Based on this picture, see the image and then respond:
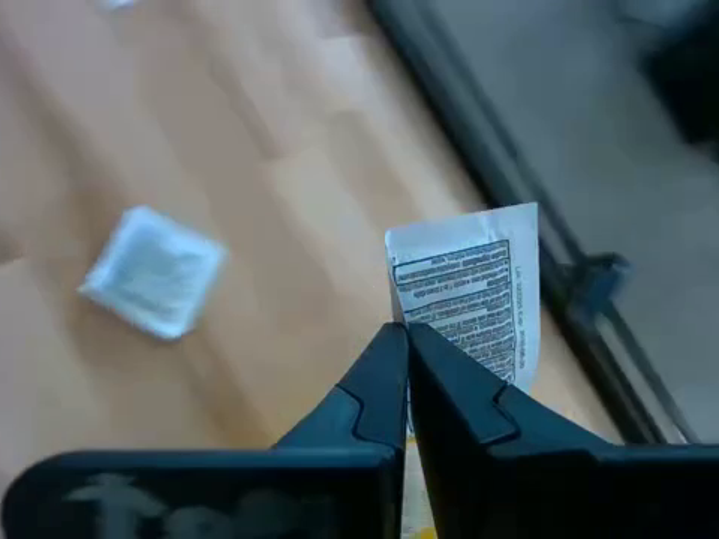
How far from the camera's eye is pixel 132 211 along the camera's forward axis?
254 millimetres

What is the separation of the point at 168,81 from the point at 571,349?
1.065 feet

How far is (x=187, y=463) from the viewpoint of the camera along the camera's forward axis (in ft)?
0.113

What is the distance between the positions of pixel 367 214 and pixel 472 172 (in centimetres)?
9.6

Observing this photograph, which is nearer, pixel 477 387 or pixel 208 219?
pixel 477 387

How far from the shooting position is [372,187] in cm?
32.4

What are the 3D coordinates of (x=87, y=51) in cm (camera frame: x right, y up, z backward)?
(-15.0, 12.0, -26.9)

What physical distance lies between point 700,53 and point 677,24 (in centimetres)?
19.9

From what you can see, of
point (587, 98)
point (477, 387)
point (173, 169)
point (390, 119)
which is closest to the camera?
point (477, 387)

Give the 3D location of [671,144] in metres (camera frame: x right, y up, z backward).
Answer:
(1.442, 0.577, -2.196)

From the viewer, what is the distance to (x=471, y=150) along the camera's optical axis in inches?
13.94

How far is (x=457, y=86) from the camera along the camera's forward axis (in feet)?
1.208

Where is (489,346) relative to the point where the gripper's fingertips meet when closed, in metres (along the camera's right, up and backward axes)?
(0.017, 0.000, -0.005)

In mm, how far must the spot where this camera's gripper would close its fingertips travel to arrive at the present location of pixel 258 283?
178

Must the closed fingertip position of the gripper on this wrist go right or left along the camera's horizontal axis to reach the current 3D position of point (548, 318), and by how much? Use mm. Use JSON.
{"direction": "right", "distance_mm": 127}

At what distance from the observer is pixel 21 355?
21.7cm

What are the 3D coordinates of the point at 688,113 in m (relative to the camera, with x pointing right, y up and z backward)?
(1.496, 0.711, -2.158)

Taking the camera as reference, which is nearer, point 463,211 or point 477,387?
point 477,387

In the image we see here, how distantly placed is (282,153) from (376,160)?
6.6cm

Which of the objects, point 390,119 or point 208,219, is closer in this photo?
point 208,219

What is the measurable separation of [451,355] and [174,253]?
0.671 ft

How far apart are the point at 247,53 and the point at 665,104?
8.234ft

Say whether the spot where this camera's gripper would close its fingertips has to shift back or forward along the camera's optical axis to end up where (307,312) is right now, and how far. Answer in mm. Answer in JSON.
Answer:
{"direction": "forward", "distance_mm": 171}

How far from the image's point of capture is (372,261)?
0.307 meters

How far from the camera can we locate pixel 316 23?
1.132ft

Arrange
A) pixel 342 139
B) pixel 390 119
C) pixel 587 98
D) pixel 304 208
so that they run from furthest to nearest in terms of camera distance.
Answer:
pixel 587 98
pixel 390 119
pixel 342 139
pixel 304 208

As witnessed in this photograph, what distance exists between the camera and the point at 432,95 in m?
0.357
